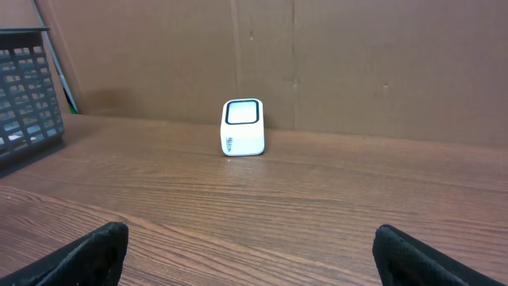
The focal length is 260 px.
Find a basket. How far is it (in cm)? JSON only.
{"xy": [28, 88], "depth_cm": 54.9}
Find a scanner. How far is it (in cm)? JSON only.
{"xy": [244, 128], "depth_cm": 52.6}
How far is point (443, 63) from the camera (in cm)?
47.8
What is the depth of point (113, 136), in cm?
70.4
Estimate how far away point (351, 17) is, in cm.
50.3
